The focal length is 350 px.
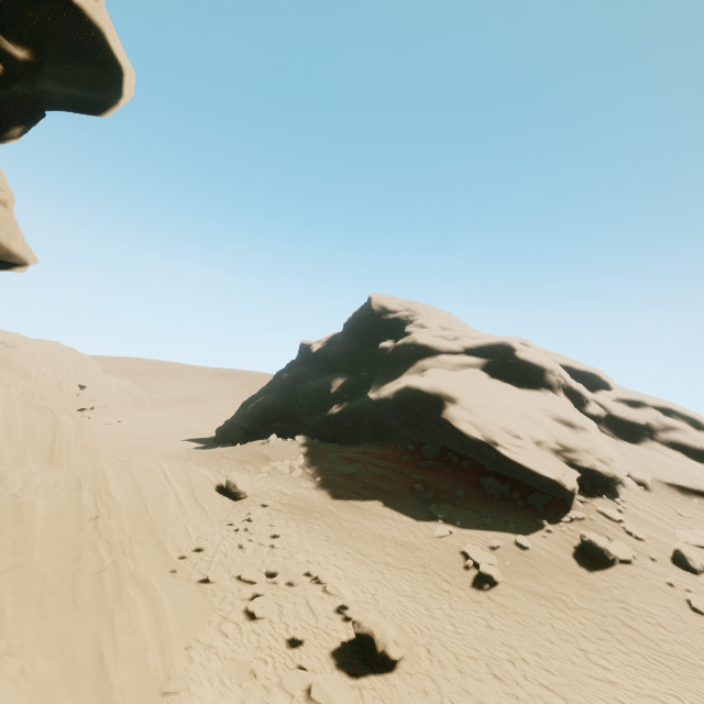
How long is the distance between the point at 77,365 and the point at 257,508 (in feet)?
204

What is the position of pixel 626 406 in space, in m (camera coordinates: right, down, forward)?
(24.39, 4.84, 31.28)

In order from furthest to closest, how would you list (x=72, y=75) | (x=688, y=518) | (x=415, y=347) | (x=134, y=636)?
1. (x=415, y=347)
2. (x=688, y=518)
3. (x=134, y=636)
4. (x=72, y=75)

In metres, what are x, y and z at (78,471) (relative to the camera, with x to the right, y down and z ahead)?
(-11.11, 4.85, 14.30)

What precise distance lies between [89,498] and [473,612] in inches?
501

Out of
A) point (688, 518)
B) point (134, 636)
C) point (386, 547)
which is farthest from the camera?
point (688, 518)

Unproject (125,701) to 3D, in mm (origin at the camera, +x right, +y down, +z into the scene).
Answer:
(-4300, 6643, 6695)

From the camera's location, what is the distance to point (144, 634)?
837 cm

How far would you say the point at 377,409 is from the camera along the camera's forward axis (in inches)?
1184

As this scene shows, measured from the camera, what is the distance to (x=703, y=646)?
11039 mm

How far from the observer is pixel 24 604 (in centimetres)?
698

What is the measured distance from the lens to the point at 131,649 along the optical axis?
7758mm

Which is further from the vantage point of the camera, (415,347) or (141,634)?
(415,347)

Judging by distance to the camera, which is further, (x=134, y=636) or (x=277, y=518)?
(x=277, y=518)

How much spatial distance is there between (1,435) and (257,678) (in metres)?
10.9

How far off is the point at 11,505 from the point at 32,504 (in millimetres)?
405

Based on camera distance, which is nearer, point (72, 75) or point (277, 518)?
point (72, 75)

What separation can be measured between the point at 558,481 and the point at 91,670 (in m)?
19.5

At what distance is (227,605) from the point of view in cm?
1077

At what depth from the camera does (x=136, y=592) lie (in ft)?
31.7

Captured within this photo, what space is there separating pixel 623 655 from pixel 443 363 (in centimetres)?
2218

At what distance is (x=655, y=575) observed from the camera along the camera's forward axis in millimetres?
14430

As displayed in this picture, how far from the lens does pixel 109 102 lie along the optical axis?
773 cm
